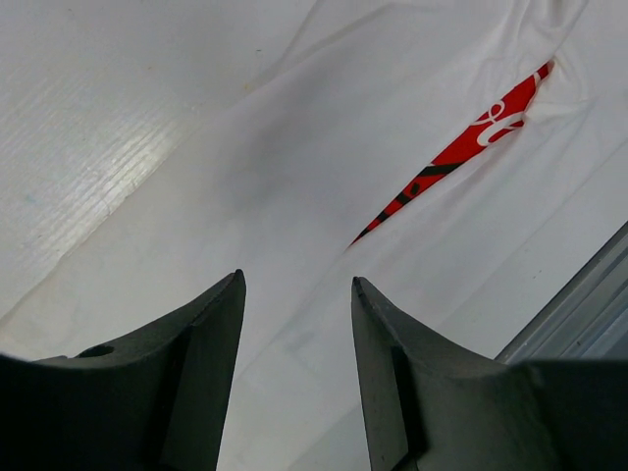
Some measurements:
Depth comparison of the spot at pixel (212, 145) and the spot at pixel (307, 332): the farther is the spot at pixel (307, 332).
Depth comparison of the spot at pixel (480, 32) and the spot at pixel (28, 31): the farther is the spot at pixel (480, 32).
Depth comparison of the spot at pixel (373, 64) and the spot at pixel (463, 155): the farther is the spot at pixel (463, 155).
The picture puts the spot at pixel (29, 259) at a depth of 229mm.
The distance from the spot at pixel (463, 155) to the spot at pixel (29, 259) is 298mm.
